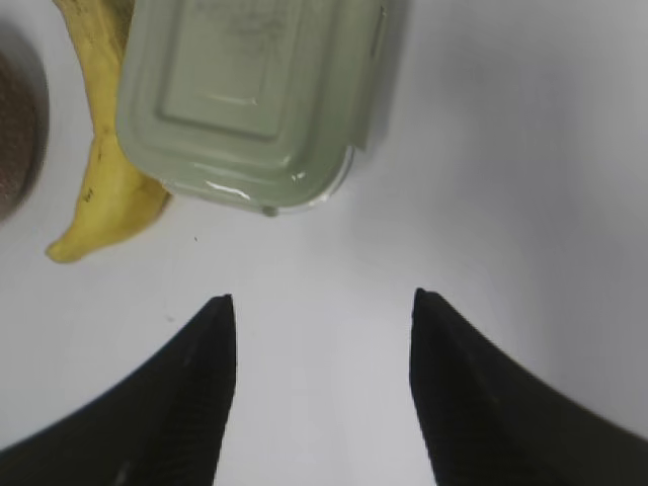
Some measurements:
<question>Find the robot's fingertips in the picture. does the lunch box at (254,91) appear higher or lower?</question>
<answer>Higher.</answer>
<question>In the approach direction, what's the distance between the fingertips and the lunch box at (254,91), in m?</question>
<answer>0.098 metres.</answer>
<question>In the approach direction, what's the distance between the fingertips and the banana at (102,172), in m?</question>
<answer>0.130 metres.</answer>
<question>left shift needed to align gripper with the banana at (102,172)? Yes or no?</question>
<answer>Yes.</answer>
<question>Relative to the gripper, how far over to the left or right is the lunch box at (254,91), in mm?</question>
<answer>Left by 24 millimetres.</answer>
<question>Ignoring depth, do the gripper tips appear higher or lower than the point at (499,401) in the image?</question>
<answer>Higher.</answer>
